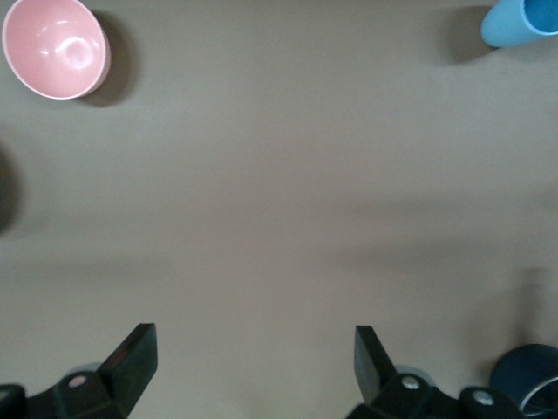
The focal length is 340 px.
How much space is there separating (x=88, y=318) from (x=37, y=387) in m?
0.180

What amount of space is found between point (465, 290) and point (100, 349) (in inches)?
25.72

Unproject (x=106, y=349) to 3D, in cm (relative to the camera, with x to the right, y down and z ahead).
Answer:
(-31.5, 25.0, 60.4)

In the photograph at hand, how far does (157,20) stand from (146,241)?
0.340 meters

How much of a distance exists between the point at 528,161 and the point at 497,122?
0.083 metres

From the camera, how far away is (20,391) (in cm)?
9.9

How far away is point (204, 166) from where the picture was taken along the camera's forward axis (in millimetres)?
532

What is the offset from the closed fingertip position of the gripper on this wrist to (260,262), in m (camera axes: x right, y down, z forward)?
(-0.024, 0.026, 0.402)

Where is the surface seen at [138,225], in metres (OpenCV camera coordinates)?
(-0.236, 0.024, 0.555)

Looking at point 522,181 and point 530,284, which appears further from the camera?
point 530,284

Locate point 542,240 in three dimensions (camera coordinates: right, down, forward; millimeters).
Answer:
(438, 50, 559)

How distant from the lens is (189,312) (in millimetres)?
587

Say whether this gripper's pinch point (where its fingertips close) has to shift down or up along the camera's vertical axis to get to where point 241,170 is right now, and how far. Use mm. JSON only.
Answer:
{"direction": "up", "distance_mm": 123}

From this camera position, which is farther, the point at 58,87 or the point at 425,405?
the point at 58,87

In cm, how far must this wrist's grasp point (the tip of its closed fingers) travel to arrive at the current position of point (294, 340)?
46.8

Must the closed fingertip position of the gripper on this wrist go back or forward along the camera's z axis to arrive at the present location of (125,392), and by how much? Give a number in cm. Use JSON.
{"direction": "back", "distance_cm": 4.4}

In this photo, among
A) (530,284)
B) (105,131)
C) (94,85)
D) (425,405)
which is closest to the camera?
(425,405)

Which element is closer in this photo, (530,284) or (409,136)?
(409,136)

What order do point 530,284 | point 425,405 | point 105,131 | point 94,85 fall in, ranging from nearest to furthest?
point 425,405
point 94,85
point 105,131
point 530,284

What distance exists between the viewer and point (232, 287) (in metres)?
0.576

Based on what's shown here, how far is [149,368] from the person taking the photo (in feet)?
0.463

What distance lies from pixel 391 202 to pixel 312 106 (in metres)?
0.199

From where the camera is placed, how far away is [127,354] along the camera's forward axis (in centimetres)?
12.1

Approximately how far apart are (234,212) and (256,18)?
0.292 meters

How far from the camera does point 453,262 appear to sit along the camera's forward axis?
22.33 inches

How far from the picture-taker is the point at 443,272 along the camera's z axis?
22.48 inches

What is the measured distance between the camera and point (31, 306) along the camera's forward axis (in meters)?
0.586
